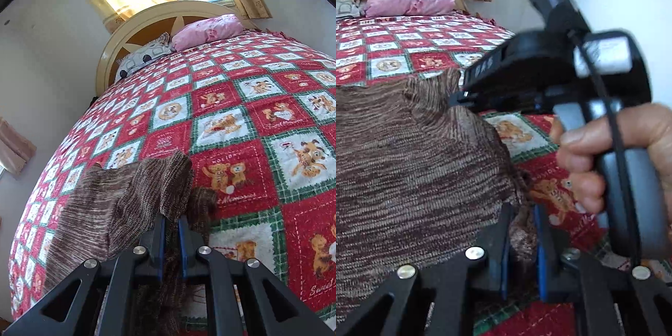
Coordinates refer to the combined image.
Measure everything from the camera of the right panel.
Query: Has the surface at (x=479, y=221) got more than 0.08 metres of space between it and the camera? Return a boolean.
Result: true
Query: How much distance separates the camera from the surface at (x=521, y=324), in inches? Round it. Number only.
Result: 4
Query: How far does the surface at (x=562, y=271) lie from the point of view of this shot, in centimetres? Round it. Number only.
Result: 7
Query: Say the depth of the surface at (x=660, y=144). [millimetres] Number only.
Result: 104
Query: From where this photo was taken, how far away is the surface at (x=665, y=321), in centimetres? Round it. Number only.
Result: 4
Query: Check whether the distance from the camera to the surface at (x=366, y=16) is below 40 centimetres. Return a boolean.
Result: false
